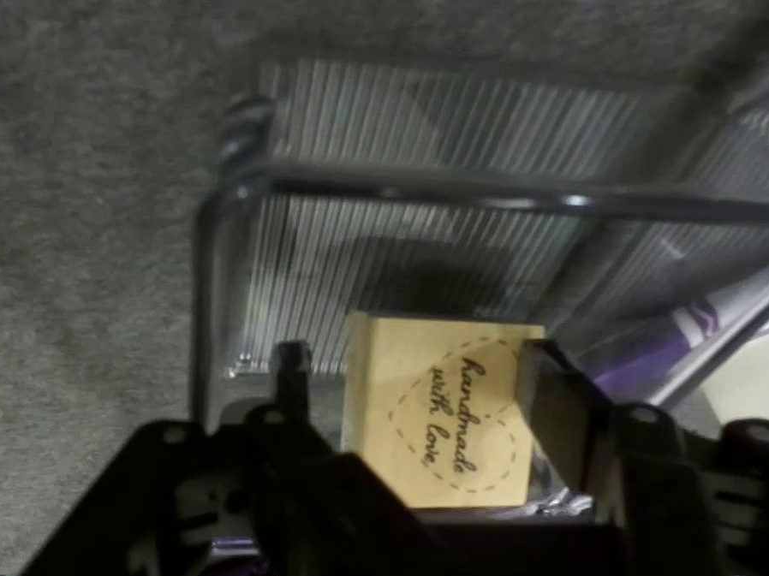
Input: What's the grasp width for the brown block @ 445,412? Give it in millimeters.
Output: 47 mm or so.
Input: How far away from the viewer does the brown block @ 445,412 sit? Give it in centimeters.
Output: 15.8 cm from the camera.
